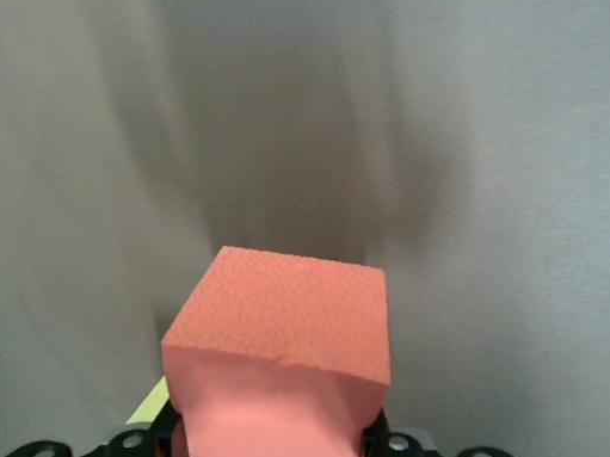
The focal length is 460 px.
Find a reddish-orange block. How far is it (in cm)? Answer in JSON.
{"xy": [275, 346], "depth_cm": 12.3}
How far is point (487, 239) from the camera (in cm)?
17.5
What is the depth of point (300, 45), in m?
0.173
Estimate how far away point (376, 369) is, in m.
0.120
